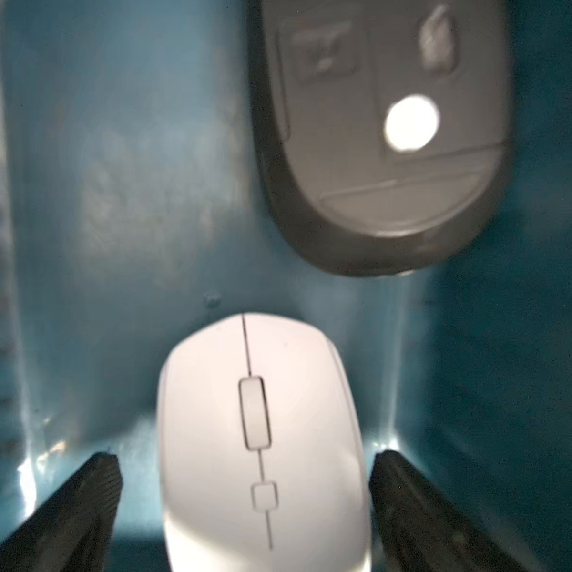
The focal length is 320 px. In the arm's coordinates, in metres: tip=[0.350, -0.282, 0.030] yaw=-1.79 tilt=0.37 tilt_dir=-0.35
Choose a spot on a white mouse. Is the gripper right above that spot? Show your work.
White mouse: at (259, 446)
Where the gripper would land: (241, 467)
Gap right in the image ≈ 0.004 m
Gap up in the image ≈ 0.012 m
Image right, in the arm's axes = (cos(yaw), sin(yaw)) = (cos(-1.79), sin(-1.79)) = (-0.217, -0.976)
Image up, in the arm's axes = (-sin(yaw), cos(yaw)) = (0.976, -0.217)
Move = gap right * image right + gap up * image up = 0.004 * (-0.217, -0.976) + 0.012 * (0.976, -0.217) = (0.011, -0.007) m
Goal = tip + move = (0.350, -0.282) + (0.011, -0.007) = (0.361, -0.289) m
Distance to move = sqrt(0.011^2 + (-0.007)^2) = 0.013 m
Lined up (within 0.02 m)? 0.013 < 0.02, so yes
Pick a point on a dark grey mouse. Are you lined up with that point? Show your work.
Dark grey mouse: at (379, 139)
Where the gripper would land: (241, 467)
Gap right in the image ≈ 0.029 m
Gap up in the image ≈ 0.082 m
Image right, in the arm's axes = (cos(yaw), sin(yaw)) = (cos(-1.79), sin(-1.79)) = (-0.217, -0.976)
Image up, in the arm's axes = (-sin(yaw), cos(yaw)) = (0.976, -0.217)
Move = gap right * image right + gap up * image up = 0.029 * (-0.217, -0.976) + 0.082 * (0.976, -0.217) = (0.074, -0.046) m
Goal = tip + move = (0.350, -0.282) + (0.074, -0.046) = (0.424, -0.328) m
Distance to move = sqrt(0.074^2 + (-0.046)^2) = 0.087 m
Lined up (within 0.02 m)? 0.087 >= 0.02, so no
